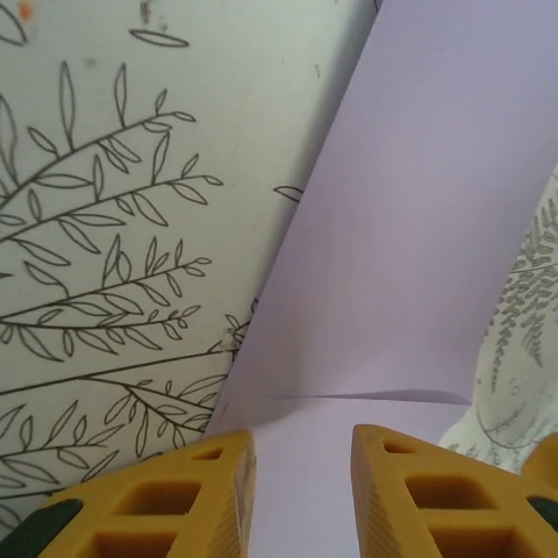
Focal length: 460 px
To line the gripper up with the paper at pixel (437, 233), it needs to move 3.4 cm right.
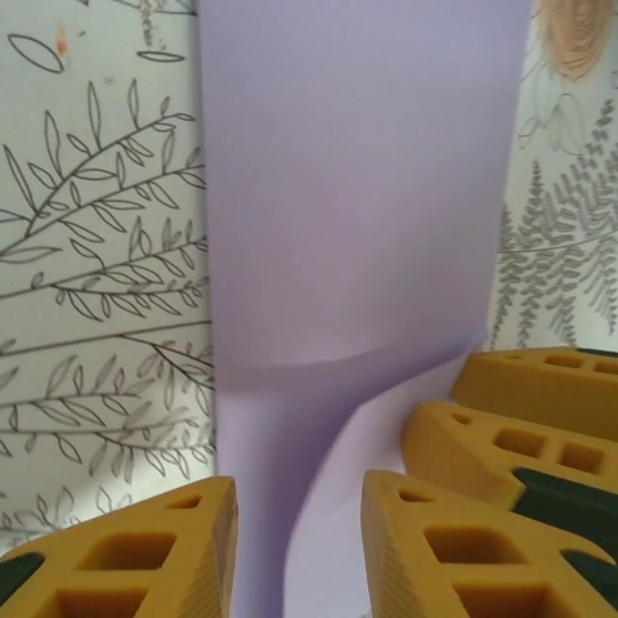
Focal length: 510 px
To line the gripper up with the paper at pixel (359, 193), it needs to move 1.4 cm right.
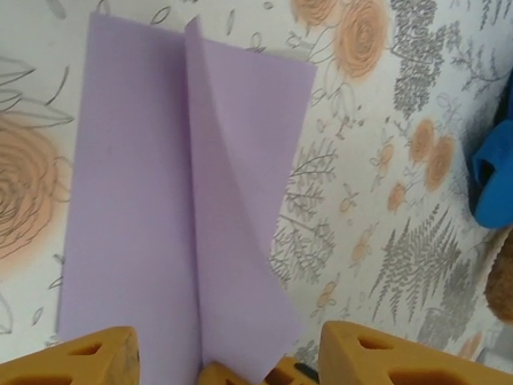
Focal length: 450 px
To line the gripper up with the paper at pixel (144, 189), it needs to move 2.8 cm left.
